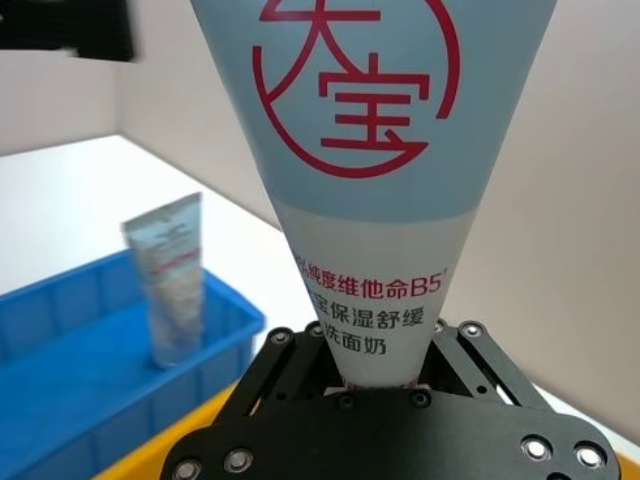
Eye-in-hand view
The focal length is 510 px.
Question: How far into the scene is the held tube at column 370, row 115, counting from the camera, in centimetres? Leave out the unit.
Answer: 8

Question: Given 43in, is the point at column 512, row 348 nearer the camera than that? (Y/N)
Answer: Y

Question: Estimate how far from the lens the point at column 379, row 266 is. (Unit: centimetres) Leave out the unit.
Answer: 11

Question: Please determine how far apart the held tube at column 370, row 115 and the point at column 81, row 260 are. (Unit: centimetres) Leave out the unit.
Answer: 63

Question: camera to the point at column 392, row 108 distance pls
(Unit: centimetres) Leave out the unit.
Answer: 8

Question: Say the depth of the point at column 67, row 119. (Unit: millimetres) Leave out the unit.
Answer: 883

